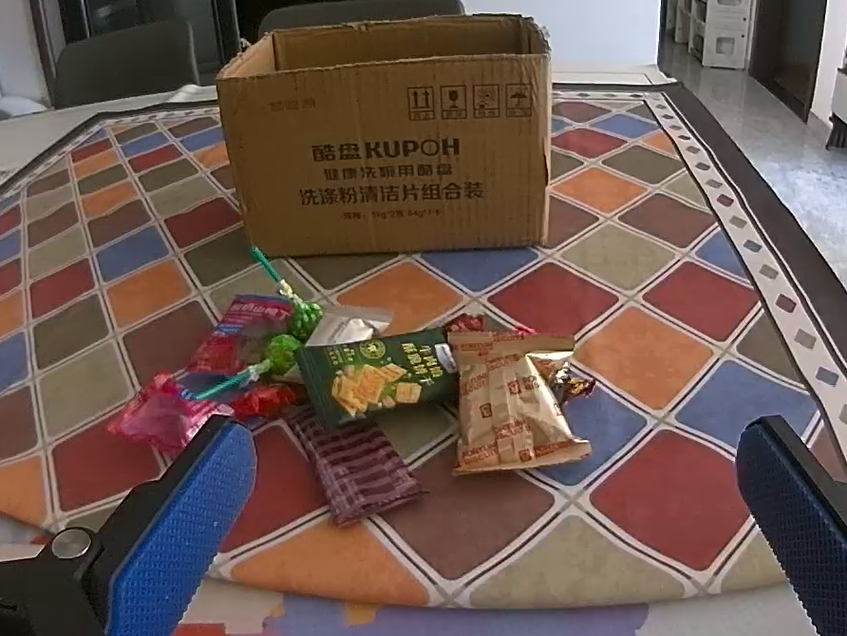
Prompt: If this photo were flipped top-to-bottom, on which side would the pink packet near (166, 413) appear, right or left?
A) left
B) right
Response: A)

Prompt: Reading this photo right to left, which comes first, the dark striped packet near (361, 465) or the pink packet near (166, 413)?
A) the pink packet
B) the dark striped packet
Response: B)

